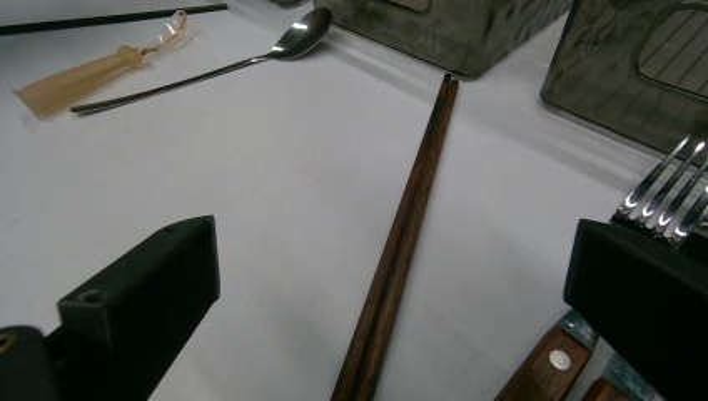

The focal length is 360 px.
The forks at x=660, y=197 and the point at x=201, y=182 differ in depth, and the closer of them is the forks at x=660, y=197.
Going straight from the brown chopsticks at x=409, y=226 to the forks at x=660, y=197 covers 4.0 inches.
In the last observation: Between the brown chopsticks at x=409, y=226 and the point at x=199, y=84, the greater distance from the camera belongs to the point at x=199, y=84.
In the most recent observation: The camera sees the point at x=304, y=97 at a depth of 8.8 inches.
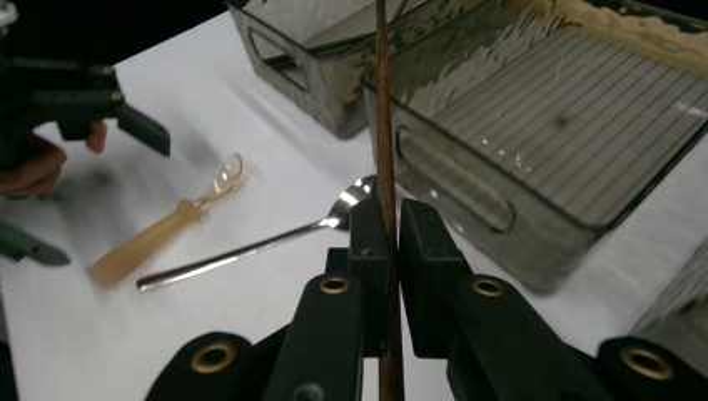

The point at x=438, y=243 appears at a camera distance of 3.1 inches.
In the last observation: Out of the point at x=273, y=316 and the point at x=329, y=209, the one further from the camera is the point at x=329, y=209.
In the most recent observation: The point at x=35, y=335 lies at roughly 9.2 inches from the camera.
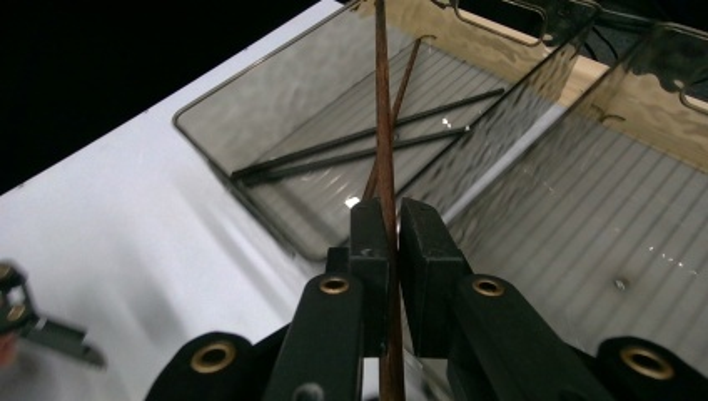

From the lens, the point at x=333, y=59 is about 12.1 inches away.
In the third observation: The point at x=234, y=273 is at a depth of 10.1 inches.
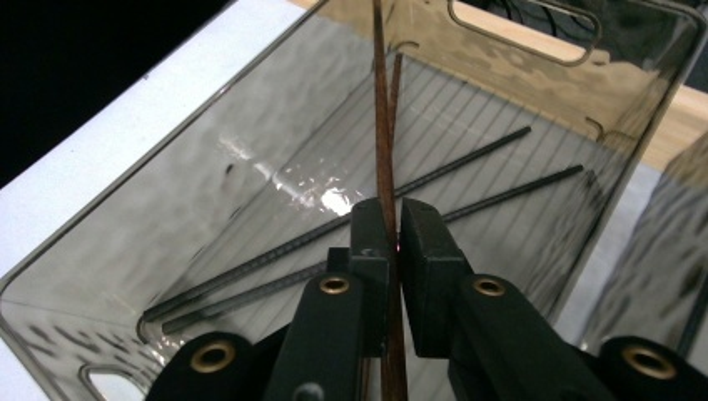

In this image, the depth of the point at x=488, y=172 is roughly 8.2 inches.
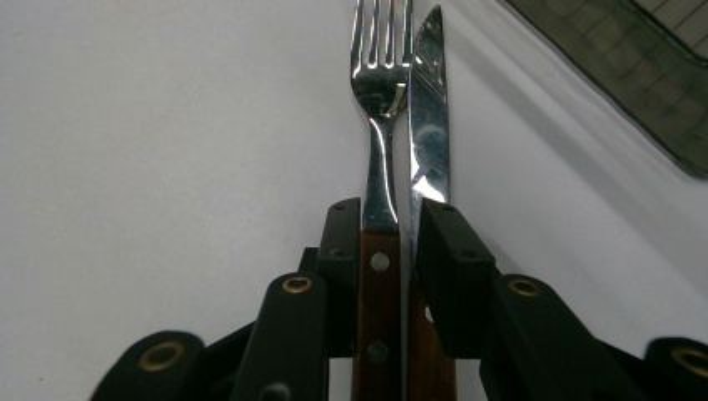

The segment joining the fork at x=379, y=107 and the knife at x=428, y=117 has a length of 0.7 inches.
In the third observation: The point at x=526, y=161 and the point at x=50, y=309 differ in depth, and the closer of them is the point at x=526, y=161.
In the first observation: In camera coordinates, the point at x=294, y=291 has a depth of 5.6 inches.
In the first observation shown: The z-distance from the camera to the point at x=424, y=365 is 4.8 inches.
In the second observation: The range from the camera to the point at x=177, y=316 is 9.0 inches.
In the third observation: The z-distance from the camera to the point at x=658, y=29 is 8.7 inches.
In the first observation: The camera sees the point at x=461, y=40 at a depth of 8.0 inches.
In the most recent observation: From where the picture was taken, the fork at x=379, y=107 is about 5.2 inches away.
